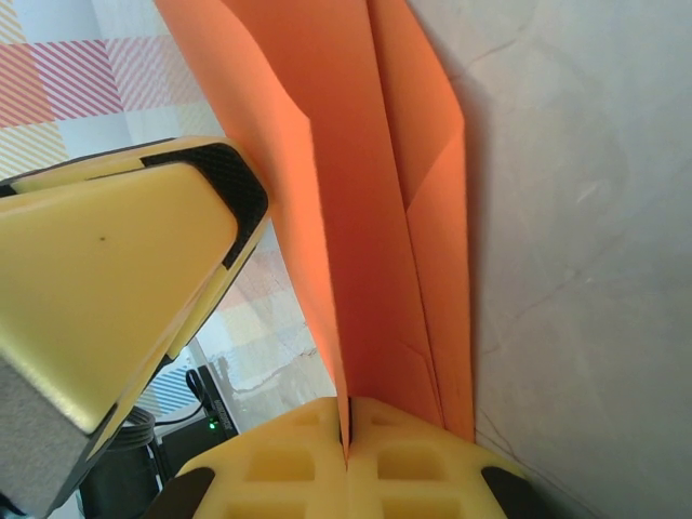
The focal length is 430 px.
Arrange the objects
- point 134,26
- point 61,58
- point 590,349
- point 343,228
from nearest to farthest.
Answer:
point 590,349, point 343,228, point 134,26, point 61,58

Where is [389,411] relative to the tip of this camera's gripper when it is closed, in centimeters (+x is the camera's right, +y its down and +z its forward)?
(0.8, -0.6, -1.1)

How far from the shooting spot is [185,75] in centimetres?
17.2

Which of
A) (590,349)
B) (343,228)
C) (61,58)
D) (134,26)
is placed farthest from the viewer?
(61,58)

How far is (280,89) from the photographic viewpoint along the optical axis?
0.061 metres

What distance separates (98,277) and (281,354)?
11.1 centimetres

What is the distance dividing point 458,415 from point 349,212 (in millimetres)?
38

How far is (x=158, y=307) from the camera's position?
6.5cm

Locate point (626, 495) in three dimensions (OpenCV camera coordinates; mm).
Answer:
(32, 26, 47)

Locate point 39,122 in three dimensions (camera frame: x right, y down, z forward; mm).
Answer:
(-364, -167, 508)

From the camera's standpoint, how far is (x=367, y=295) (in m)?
0.070

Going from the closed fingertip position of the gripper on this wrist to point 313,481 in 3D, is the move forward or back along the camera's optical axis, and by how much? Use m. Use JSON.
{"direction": "back", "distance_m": 0.033}

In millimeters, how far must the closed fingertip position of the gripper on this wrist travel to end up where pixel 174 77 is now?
174

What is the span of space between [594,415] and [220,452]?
5.4cm

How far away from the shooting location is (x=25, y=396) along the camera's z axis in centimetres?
6.1

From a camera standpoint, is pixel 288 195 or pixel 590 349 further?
pixel 288 195

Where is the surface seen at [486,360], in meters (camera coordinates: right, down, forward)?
(0.021, 0.014, 0.061)

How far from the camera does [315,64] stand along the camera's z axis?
59 millimetres

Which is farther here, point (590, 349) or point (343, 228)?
point (343, 228)

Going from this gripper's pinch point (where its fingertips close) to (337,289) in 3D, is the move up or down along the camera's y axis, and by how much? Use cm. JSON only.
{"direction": "up", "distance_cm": 3.0}

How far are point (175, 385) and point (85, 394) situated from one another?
0.699 metres

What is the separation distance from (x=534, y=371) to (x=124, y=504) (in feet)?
1.429

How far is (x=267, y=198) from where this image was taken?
3.48 inches

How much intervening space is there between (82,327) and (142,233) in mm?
16

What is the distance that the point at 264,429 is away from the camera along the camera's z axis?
0.075 meters

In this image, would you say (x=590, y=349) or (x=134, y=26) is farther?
(x=134, y=26)

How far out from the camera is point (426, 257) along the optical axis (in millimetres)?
62
